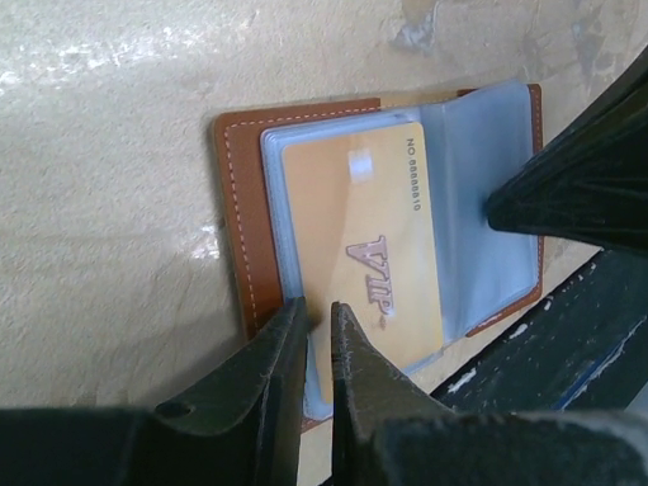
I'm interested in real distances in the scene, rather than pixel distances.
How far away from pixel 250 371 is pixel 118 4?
0.092 metres

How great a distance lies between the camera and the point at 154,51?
0.125 m

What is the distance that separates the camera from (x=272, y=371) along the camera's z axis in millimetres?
100

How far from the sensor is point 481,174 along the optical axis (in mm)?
184

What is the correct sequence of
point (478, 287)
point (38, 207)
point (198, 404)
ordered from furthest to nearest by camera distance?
point (478, 287) → point (38, 207) → point (198, 404)

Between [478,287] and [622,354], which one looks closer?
[478,287]

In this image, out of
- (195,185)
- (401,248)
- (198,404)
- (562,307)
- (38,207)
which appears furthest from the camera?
(562,307)

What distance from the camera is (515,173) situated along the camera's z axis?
197mm

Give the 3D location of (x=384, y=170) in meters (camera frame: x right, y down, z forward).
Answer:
(0.020, -0.023, 0.157)

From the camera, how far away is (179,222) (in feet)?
0.444

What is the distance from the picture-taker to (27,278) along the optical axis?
0.384 ft

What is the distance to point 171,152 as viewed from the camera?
0.131 metres

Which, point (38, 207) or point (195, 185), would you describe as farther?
point (195, 185)

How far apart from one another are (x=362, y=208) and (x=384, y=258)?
0.063ft

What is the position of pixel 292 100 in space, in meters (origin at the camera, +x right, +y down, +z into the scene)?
(-0.010, -0.043, 0.149)

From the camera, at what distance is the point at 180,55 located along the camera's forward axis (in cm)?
12.9

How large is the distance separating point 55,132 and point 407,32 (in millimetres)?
118

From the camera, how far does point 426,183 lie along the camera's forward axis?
168 mm

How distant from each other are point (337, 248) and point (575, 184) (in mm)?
87

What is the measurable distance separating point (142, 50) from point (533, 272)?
0.183 m

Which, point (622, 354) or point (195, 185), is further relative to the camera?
point (622, 354)

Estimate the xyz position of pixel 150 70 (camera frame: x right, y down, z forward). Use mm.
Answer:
(-44, -44, 125)

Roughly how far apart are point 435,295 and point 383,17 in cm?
9.8
